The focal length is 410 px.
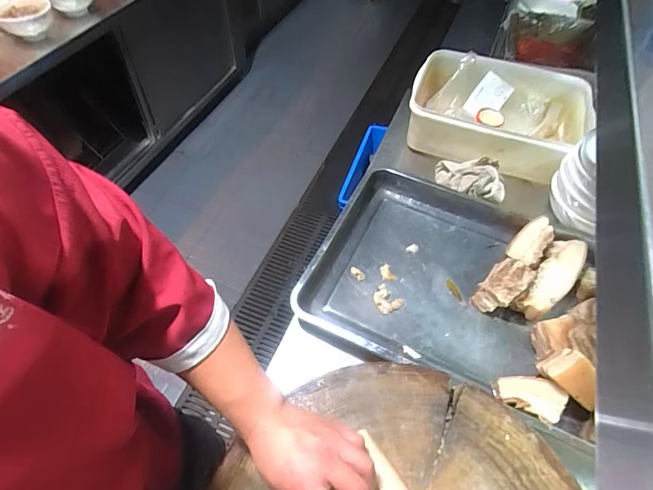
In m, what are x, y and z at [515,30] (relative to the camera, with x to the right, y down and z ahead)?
(0.525, -0.596, 1.134)

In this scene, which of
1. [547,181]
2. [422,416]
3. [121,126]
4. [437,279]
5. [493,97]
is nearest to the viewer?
[422,416]

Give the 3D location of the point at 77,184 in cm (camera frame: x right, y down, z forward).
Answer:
(-18.8, -4.6, 31.0)

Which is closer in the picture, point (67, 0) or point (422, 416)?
point (422, 416)

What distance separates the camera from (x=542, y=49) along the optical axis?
1.202 metres

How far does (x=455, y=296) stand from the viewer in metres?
0.745

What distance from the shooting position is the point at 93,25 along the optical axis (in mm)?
1571

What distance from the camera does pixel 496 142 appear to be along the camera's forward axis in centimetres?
87.8

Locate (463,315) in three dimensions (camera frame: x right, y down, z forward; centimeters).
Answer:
(24.2, 12.5, 72.2)

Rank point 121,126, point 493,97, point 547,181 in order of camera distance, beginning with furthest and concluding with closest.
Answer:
1. point 121,126
2. point 493,97
3. point 547,181

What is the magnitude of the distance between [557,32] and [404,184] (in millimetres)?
742

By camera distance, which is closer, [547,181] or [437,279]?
[437,279]

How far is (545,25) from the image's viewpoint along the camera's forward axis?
113.8 centimetres

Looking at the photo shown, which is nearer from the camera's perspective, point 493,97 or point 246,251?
point 493,97

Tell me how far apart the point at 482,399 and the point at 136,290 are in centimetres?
44.7

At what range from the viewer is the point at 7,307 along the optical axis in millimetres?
222

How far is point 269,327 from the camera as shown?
5.155 ft

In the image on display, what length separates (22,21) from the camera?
1315mm

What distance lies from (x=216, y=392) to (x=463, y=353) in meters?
0.427

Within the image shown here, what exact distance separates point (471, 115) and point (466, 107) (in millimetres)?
25

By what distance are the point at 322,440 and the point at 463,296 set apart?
1.422ft

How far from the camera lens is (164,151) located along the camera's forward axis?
89.73 inches

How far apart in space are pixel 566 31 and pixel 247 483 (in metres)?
1.368
